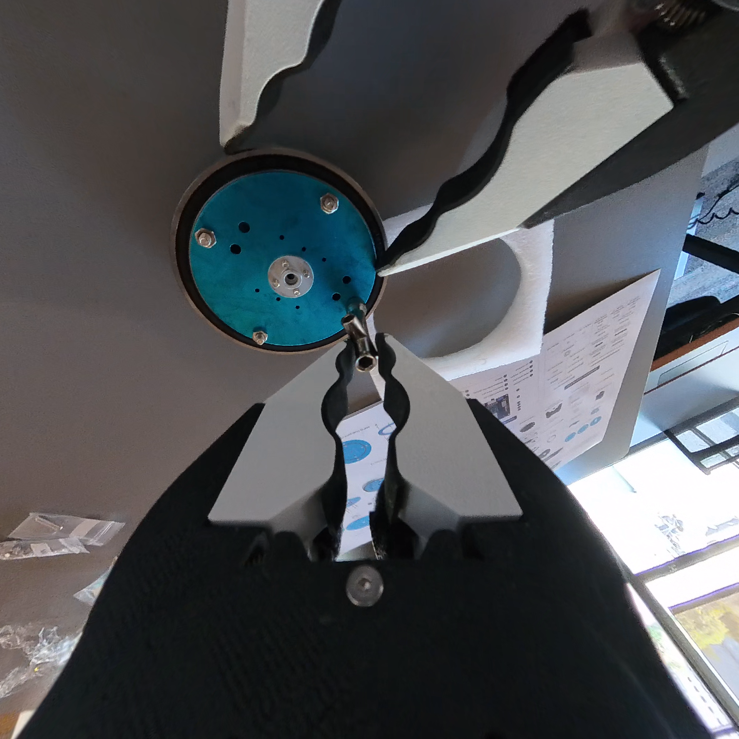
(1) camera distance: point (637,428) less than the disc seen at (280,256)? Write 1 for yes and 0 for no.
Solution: 0
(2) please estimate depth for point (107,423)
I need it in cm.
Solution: Roughly 20.3 cm from the viewpoint.
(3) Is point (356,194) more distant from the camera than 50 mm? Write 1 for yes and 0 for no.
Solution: 1
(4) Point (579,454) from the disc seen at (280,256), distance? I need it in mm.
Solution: I'd say 468 mm.
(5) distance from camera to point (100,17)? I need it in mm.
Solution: Maybe 98 mm.
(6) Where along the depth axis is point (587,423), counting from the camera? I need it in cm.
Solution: Its depth is about 37.2 cm.
